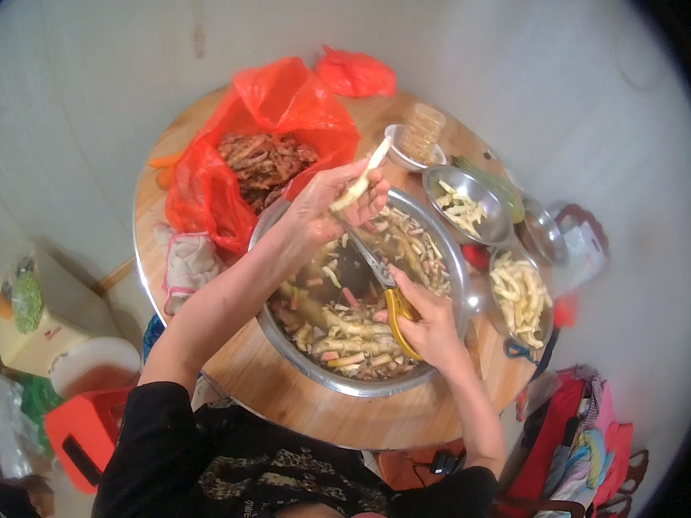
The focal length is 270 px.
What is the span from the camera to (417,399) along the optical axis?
16.96 inches

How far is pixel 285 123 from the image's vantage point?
0.990 feet

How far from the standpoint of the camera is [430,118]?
1.923ft

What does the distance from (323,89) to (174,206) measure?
337 mm

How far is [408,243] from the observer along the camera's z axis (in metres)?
0.471

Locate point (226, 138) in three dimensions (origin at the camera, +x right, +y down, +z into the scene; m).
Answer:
(-0.261, -0.277, 0.515)

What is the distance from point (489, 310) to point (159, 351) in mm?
656

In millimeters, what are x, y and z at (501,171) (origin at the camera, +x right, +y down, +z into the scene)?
(660, -361, 928)

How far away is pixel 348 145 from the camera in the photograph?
414mm

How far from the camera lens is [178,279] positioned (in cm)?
36.5

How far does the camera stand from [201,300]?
10.70 inches

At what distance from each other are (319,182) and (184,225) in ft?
0.933

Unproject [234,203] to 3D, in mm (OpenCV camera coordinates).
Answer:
(-172, -87, 384)

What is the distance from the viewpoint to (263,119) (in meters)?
0.292

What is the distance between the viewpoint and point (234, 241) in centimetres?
40.2

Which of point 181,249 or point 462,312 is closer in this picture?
point 181,249

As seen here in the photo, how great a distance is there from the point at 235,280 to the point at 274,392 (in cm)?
20.8

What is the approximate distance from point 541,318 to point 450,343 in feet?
1.642

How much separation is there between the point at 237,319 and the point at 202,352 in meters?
0.060
